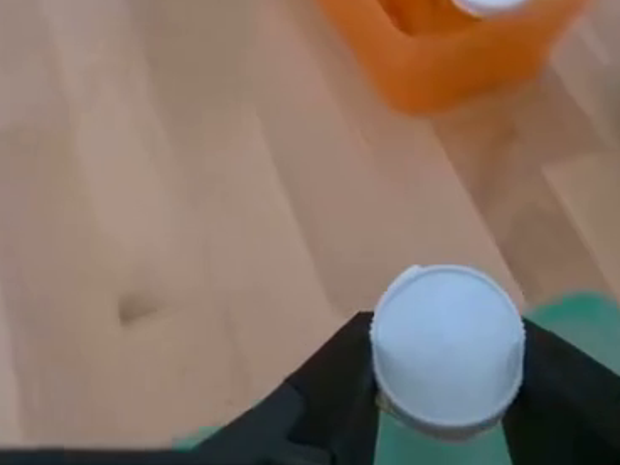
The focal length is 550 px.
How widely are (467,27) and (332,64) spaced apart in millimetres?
90

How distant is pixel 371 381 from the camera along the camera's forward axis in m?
0.084

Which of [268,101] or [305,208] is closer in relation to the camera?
[305,208]

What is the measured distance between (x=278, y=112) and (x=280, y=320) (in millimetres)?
127

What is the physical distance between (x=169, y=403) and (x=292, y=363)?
57mm

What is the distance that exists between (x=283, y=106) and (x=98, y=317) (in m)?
0.152

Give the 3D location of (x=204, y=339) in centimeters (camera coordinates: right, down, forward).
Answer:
(-4.9, 5.1, 26.7)

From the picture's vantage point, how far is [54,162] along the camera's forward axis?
1.034 feet

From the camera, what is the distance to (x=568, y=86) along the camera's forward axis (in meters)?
0.331

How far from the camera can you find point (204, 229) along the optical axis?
0.294 meters

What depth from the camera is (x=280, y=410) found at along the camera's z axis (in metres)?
0.067

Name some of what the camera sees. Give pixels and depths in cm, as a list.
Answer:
- white cap (448, 337): 8.5 cm

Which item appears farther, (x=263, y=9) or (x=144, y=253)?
(x=263, y=9)

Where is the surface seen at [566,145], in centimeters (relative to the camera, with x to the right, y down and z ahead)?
(15.4, -5.2, 31.1)

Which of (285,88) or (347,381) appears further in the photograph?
(285,88)

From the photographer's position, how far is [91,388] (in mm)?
260

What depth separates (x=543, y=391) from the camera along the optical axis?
7.1 centimetres

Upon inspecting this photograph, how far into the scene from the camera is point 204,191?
30.4 cm
